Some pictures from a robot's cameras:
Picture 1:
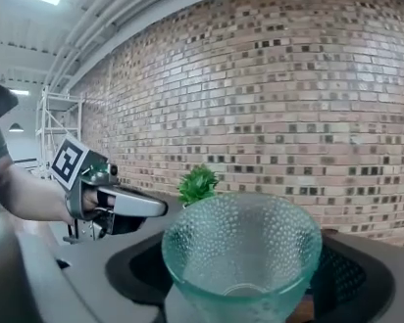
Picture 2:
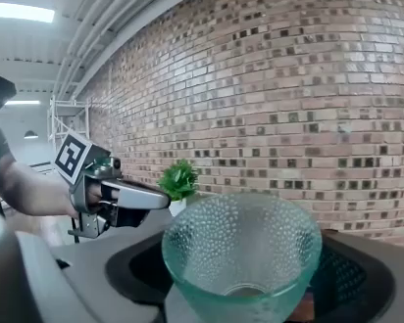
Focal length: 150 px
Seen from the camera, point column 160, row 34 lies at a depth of 108.4 centimetres.
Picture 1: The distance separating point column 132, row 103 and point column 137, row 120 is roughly 20.5 centimetres.
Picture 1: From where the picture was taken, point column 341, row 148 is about 55.6 centimetres away.
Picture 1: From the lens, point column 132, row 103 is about 135.1 centimetres away.
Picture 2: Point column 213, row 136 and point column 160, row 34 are 108.0 centimetres apart.
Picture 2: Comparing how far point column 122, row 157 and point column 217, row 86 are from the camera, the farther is point column 122, row 157.
